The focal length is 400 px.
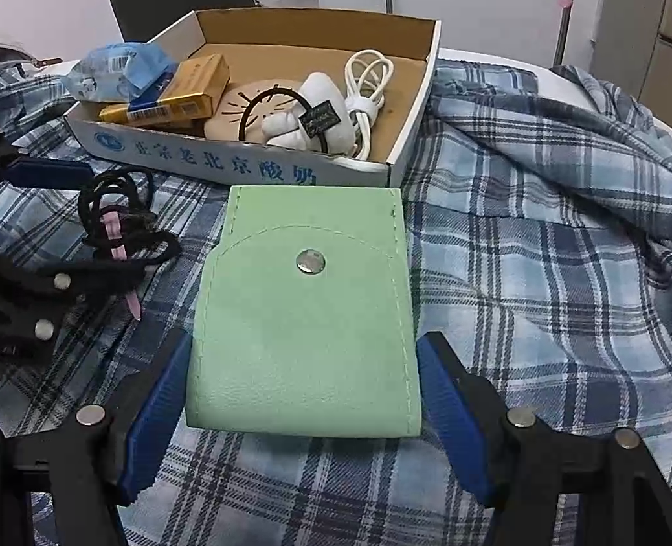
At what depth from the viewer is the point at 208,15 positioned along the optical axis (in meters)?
0.311

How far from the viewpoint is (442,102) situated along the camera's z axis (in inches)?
10.19

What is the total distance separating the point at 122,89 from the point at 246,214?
0.543 ft

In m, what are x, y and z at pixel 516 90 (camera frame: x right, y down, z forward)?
(0.153, -0.145, 0.279)

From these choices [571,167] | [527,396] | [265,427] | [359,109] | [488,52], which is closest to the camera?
[265,427]

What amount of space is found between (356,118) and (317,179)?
2.52 inches

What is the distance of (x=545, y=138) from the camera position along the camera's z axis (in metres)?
0.208

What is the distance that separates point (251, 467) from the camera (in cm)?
13.6

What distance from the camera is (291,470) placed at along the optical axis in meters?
0.135

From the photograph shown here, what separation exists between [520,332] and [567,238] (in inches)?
3.02

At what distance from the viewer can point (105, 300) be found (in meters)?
0.180

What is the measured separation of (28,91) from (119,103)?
13.1cm

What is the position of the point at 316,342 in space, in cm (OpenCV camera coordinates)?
(-0.6, 2.1, 12.0)

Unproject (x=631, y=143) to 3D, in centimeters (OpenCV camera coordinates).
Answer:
(18.2, -7.1, 18.3)

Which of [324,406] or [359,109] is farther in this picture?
[359,109]

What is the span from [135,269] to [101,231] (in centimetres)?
3.3

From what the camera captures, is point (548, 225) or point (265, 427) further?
point (548, 225)

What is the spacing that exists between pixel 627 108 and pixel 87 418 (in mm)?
387

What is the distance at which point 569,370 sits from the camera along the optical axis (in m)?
0.140

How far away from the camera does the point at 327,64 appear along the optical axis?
0.295m

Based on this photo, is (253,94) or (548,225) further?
(253,94)

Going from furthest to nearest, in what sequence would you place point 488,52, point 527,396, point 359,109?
point 488,52, point 359,109, point 527,396

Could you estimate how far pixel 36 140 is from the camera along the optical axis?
0.251 meters
